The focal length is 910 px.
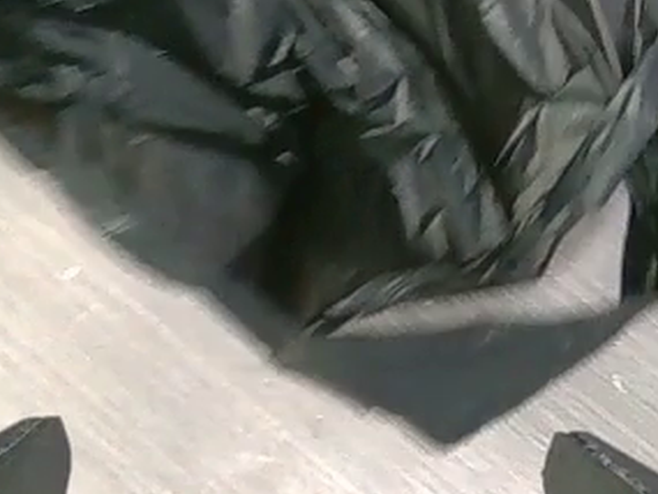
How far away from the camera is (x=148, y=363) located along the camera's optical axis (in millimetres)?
434

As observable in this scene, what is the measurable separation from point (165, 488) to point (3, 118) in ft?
0.788

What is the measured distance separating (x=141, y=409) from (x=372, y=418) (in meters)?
0.112

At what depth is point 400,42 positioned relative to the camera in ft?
0.943

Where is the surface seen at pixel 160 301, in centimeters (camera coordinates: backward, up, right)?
(-43.8, -2.7, -8.2)

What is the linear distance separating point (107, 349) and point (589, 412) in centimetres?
23.1

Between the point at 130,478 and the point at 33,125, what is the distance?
9.29 inches

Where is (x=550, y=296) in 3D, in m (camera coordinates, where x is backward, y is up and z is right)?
(-0.421, -0.023, 0.103)

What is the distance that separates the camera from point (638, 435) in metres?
0.410

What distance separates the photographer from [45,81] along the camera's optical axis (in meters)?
0.240

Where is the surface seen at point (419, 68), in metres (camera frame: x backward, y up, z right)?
(-0.288, 0.055, 0.028)

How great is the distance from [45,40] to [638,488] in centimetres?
19.3

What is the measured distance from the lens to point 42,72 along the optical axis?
24.0 cm

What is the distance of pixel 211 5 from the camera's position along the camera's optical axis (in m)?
0.268

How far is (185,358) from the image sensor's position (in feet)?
1.421

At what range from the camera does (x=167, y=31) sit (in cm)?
26.3

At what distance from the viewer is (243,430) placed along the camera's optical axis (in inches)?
16.76

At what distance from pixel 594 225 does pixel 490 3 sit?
18.1cm
